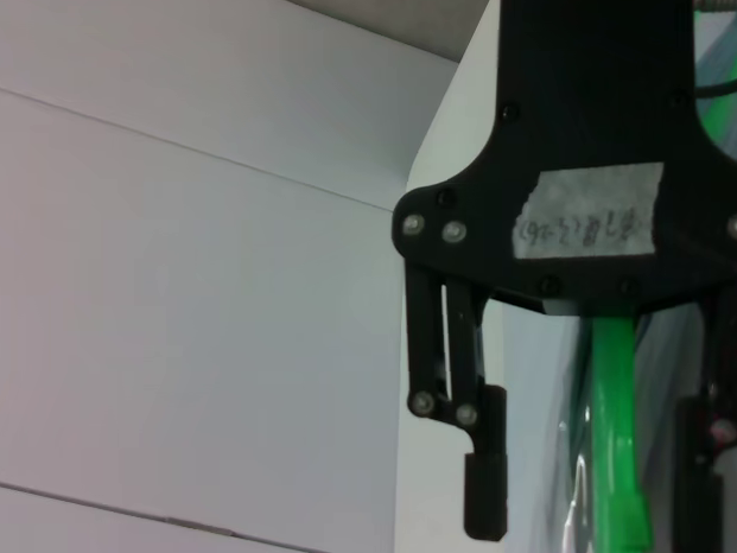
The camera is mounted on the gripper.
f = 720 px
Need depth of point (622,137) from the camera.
15.2 centimetres
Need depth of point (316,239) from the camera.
73.1 centimetres
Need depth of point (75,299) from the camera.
58.7 centimetres
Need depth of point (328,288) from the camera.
69.2 centimetres
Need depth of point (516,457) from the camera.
39.3 centimetres
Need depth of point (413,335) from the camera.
17.1 centimetres
